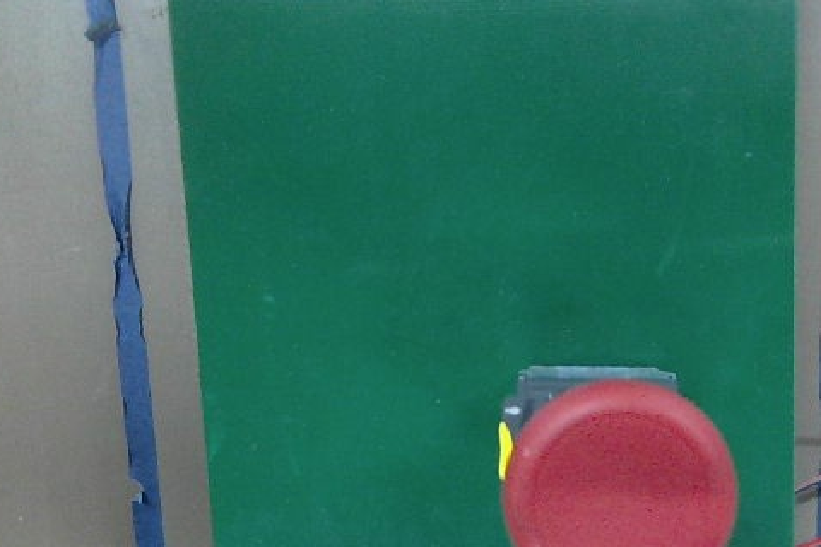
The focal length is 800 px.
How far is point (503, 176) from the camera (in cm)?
19.1
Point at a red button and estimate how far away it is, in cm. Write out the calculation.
Location: (621, 481)
Edges: (503, 495), (736, 495)
Apparent size = 736 - 503 = 233 px
True size: about 4.2 cm
Distance from the camera = focal length * true size / apparent size = 800 * 4.2 / 233 = 14.4 cm
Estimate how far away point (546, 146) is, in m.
0.191
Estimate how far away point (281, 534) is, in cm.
20.1
